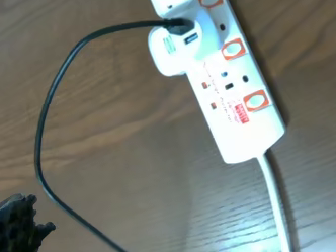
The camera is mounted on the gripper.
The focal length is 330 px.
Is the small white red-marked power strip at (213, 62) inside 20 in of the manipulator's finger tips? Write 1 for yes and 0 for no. 1
